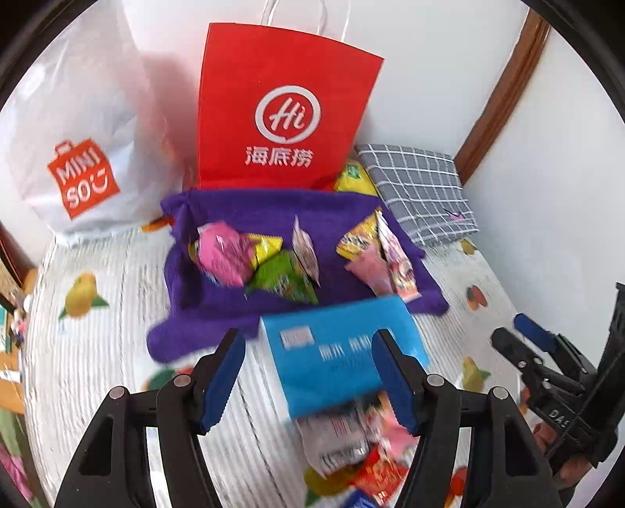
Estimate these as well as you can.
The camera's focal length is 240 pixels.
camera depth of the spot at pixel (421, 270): 32.9 centimetres
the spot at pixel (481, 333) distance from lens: 32.8 centimetres
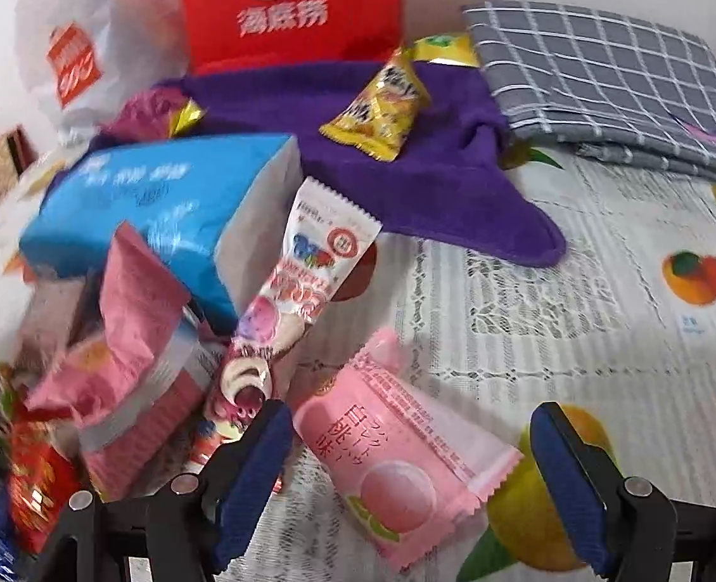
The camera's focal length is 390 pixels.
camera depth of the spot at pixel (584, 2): 31.4 centimetres
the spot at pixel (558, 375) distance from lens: 14.3 centimetres
